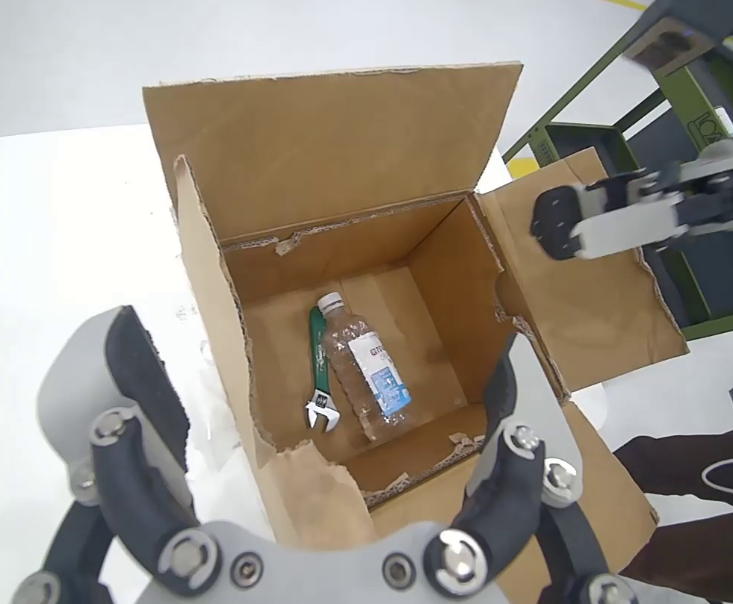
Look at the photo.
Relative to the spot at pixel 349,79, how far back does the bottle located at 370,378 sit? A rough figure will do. 159 mm
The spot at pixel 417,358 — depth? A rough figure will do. 491 mm
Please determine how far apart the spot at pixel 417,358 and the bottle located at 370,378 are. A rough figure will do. 115 mm
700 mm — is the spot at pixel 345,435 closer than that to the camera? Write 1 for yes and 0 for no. 1
